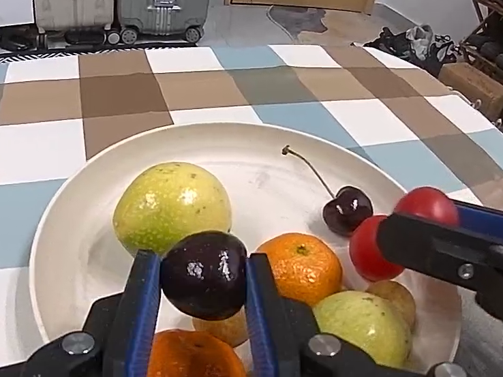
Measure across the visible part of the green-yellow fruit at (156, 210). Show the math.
True size: about 6.2 cm
Edges: (113, 227), (222, 186)
Apparent size = sqrt((222 - 113)^2 + (227 - 186)^2) = 116 px
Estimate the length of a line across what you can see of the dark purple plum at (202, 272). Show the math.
True size: about 2.6 cm
Edges: (202, 318), (203, 232)
Apparent size = sqrt((203 - 202)^2 + (318 - 232)^2) = 86 px
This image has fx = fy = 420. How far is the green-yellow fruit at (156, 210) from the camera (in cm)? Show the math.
Distance from the camera = focal length * true size / apparent size = 420 * 6.2 / 116 = 22.4 cm
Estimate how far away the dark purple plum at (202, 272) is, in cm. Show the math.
Distance from the camera = focal length * true size / apparent size = 420 * 2.6 / 86 = 12.7 cm
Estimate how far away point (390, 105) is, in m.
0.456
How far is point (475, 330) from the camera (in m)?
0.218
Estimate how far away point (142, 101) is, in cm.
40.3
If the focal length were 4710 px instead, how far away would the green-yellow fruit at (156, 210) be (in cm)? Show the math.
Distance from the camera = focal length * true size / apparent size = 4710 * 6.2 / 116 = 251.7 cm
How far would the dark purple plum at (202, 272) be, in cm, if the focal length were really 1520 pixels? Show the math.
Distance from the camera = focal length * true size / apparent size = 1520 * 2.6 / 86 = 46.0 cm
